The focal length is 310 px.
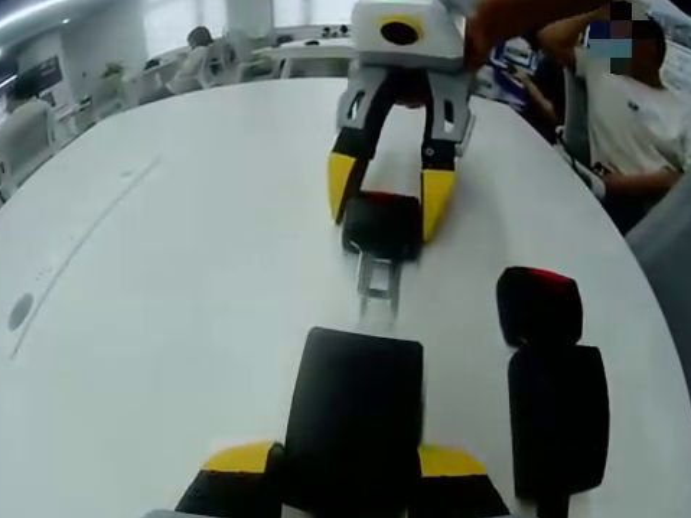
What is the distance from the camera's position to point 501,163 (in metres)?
0.336

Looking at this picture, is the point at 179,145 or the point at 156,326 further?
the point at 179,145

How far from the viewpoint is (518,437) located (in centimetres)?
10.6

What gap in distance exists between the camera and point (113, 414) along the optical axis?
0.378 feet

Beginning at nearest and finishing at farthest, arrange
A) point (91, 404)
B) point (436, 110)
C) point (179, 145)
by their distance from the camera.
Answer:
point (91, 404) → point (436, 110) → point (179, 145)

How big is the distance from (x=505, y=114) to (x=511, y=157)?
28.3 cm

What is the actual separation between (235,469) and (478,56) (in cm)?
30.8

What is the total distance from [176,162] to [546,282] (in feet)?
1.270

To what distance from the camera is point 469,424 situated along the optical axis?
0.124 m

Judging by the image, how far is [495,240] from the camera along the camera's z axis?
0.224 meters

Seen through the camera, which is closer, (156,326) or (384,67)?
(156,326)

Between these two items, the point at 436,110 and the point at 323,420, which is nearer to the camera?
the point at 323,420

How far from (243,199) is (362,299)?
0.478ft

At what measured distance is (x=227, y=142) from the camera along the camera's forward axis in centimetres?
35.7

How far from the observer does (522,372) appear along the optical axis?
12.4cm

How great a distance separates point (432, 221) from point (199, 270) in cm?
16.0

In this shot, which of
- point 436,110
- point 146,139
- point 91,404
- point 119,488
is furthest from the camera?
point 146,139

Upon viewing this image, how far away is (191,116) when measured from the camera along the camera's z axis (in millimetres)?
476

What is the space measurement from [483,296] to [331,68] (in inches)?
107.17

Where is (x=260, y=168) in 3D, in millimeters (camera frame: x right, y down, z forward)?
(-85, -95, 296)

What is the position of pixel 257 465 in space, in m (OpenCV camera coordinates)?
(-0.028, 0.065, 0.079)

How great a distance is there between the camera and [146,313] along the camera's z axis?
16.5cm

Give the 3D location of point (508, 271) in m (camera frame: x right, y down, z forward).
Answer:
(0.098, 0.005, 0.167)
